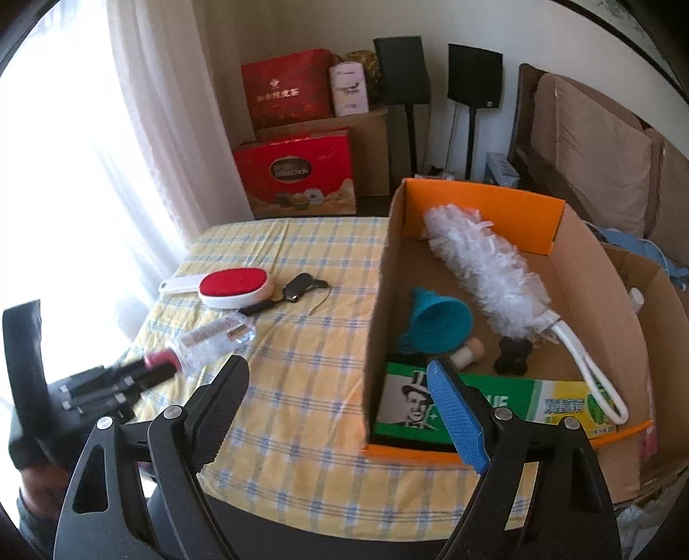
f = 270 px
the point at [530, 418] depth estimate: 13.8 cm.
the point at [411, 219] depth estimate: 33.5 cm.
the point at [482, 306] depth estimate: 22.9 cm.
